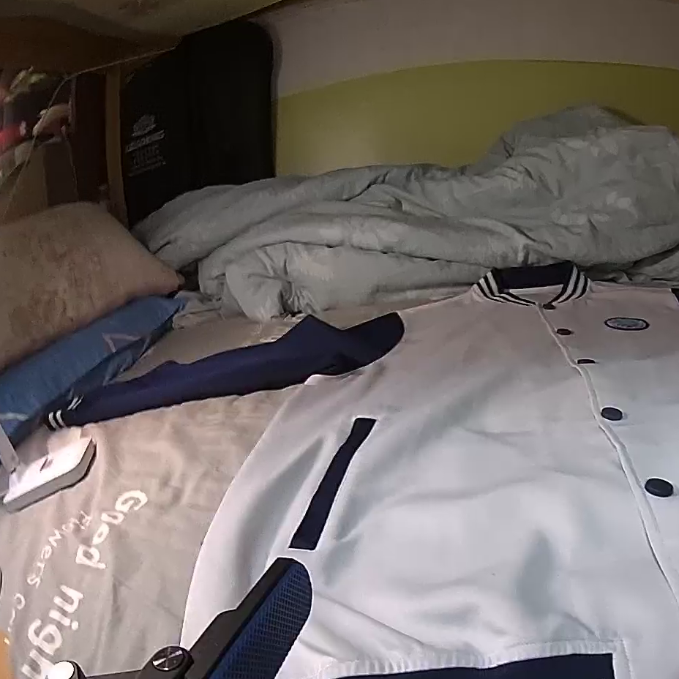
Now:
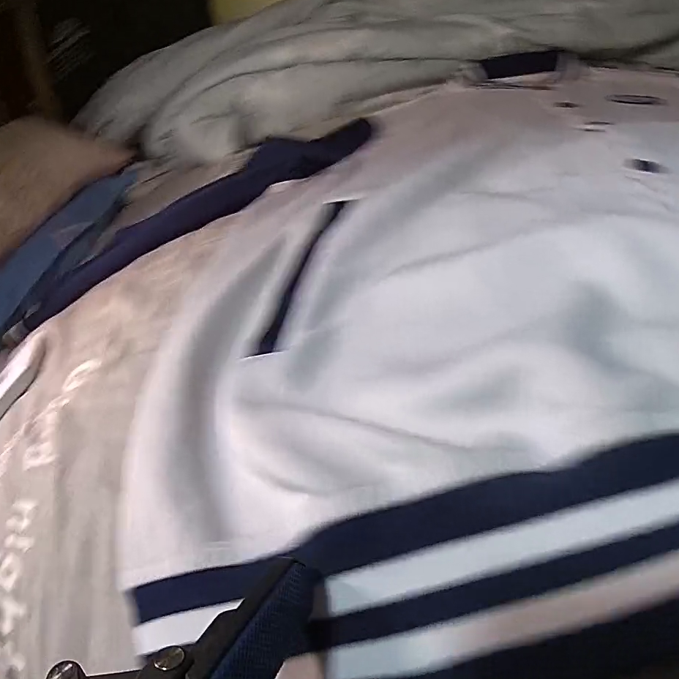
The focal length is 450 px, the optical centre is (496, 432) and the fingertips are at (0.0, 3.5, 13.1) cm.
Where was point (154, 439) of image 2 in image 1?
[212, 590]
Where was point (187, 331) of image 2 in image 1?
[239, 510]
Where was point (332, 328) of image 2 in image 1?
[353, 540]
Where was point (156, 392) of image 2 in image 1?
[214, 554]
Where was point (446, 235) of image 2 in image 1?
[445, 474]
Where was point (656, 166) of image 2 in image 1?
[622, 414]
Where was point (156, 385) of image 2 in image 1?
[214, 548]
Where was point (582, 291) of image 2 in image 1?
[535, 543]
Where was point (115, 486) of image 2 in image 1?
[175, 614]
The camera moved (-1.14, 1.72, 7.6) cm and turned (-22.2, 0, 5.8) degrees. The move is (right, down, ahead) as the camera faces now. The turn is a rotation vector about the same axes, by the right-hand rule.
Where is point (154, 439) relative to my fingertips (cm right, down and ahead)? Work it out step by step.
Match in image 1: (212, 590)
Lens distortion: too large to triangulate
Depth by eye ≈ 14.4 cm
Right of the camera ≈ -13.9 cm
Down from the camera ≈ 0.3 cm
From the fingertips = (right, down, depth) - fingertips = (-13.9, 0.3, 14.4) - (0.0, 3.5, 13.1) = (-13.9, -3.2, 1.3) cm
Between the fingers? no
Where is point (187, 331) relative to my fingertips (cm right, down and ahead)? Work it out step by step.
Match in image 1: (239, 510)
Lens distortion: too large to triangulate
Depth by eye ≈ 18.5 cm
Right of the camera ≈ -15.7 cm
Down from the camera ≈ -5.1 cm
From the fingertips = (right, down, depth) - fingertips = (-15.7, -5.1, 18.5) - (0.0, 3.5, 13.1) = (-15.7, -8.6, 5.4) cm
Between the fingers? no
